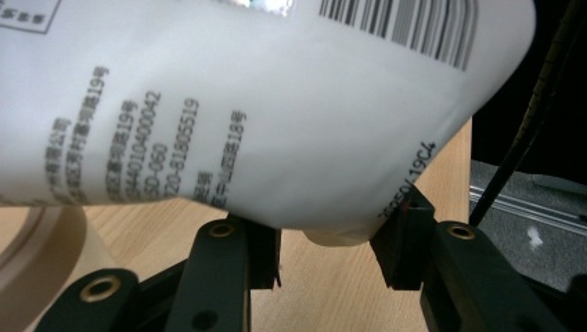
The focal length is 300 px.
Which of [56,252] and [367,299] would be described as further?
[367,299]

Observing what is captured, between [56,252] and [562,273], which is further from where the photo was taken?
[562,273]

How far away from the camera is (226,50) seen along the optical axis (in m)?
0.061

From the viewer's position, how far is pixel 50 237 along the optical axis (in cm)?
8.1

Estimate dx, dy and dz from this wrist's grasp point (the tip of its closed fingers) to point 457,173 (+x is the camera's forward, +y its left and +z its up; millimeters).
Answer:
(126, -121, 2)

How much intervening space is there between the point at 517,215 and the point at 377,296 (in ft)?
3.744

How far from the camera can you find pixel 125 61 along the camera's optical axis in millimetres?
61

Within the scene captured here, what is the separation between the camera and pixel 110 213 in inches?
7.86

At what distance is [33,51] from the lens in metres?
0.059

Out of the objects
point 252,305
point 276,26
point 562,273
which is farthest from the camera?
point 562,273

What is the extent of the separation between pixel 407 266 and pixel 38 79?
0.091m

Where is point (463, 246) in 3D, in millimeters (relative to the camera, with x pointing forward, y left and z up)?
(64, -36, -17)

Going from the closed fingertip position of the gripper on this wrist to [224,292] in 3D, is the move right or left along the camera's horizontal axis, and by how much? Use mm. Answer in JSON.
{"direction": "left", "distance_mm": 21}

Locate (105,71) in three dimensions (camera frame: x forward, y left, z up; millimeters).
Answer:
(60, 38, 19)

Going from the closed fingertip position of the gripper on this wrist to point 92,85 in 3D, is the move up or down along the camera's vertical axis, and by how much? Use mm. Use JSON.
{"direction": "up", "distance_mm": 24}

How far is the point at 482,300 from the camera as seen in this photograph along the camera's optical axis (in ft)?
0.163

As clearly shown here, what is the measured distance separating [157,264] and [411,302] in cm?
14.2

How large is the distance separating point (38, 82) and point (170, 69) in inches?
1.01

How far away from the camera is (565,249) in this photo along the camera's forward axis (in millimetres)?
931

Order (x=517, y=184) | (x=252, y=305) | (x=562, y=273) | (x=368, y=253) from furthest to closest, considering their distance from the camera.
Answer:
1. (x=517, y=184)
2. (x=562, y=273)
3. (x=368, y=253)
4. (x=252, y=305)

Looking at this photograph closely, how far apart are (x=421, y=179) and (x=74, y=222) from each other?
21.8 cm

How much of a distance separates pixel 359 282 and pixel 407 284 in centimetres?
9.4

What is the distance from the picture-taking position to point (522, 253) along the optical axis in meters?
0.910

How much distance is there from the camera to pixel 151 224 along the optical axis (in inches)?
7.62

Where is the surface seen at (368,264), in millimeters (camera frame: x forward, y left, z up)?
(174, -44, -57)

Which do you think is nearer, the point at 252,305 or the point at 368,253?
the point at 252,305

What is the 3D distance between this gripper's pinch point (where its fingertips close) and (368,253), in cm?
8.7
